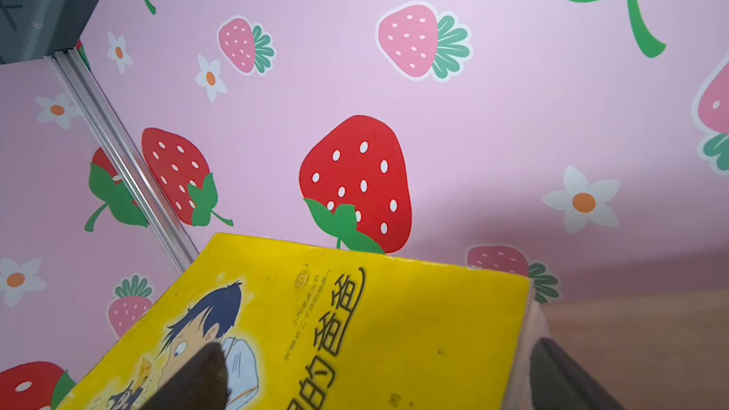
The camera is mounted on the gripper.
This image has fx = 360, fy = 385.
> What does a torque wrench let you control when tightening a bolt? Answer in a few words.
How tightly it is turned
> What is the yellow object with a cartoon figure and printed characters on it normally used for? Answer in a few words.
Reading
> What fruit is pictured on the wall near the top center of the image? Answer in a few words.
A strawberry
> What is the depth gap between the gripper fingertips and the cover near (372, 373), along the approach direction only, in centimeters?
about 1.2 cm
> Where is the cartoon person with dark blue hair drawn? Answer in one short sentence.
The cartoon person is on the yellow cover.
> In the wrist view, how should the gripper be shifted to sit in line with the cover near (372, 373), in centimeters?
left by 0.1 cm, then down by 2.1 cm
